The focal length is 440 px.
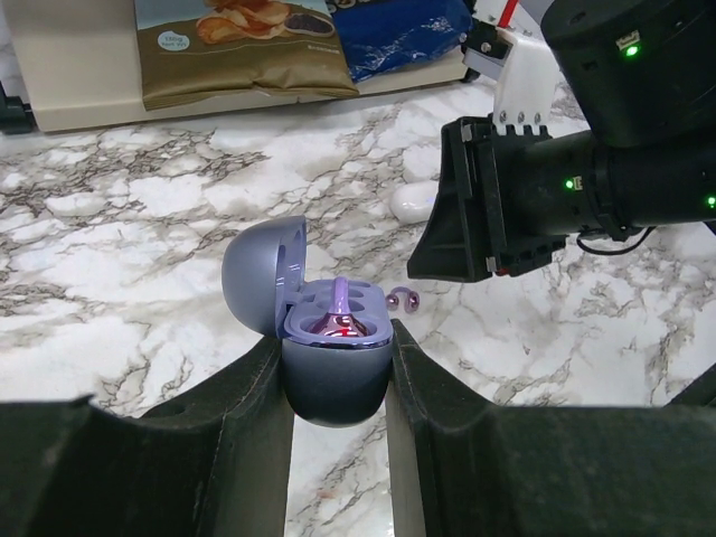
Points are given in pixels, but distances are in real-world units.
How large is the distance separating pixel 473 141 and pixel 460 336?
0.623ft

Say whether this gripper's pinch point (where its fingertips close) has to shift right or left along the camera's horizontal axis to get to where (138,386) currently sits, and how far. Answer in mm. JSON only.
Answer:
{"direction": "left", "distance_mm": 143}

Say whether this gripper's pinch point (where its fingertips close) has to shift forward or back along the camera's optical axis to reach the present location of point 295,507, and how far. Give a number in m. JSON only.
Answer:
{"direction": "back", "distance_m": 0.085}

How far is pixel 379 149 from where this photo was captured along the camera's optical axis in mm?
469

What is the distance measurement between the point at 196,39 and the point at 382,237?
9.88 inches

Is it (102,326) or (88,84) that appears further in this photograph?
(88,84)

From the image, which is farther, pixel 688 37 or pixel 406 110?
pixel 406 110

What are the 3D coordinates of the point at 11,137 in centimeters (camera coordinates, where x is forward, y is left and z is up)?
(34.9, 28.1, 11.0)

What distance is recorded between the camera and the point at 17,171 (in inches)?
13.26

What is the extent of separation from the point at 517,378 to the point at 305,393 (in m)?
0.342

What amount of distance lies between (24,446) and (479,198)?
0.263 meters

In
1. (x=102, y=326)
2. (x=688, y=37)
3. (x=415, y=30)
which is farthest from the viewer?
(x=415, y=30)

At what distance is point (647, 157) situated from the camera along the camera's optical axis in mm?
201

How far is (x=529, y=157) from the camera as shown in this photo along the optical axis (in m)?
0.250

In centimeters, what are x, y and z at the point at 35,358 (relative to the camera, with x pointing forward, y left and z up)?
(28.2, 21.2, -5.5)

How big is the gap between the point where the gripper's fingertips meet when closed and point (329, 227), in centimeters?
26.0

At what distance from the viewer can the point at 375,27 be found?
462mm

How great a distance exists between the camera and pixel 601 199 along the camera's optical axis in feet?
0.726

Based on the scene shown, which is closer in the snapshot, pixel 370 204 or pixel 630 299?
pixel 370 204

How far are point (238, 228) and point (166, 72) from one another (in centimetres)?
15.3

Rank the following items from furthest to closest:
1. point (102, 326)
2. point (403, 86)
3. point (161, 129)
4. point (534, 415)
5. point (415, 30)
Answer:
1. point (403, 86)
2. point (415, 30)
3. point (161, 129)
4. point (102, 326)
5. point (534, 415)

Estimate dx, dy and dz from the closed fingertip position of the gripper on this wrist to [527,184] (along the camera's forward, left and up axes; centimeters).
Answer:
(9.9, -10.1, 7.0)

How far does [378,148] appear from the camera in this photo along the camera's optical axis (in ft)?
1.540

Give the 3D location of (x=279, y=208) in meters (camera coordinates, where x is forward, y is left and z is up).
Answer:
(0.395, 0.074, 0.059)

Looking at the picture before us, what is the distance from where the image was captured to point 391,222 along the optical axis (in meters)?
0.426

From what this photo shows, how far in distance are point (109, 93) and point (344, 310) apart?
0.364 meters

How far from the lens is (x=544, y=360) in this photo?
40.3 cm
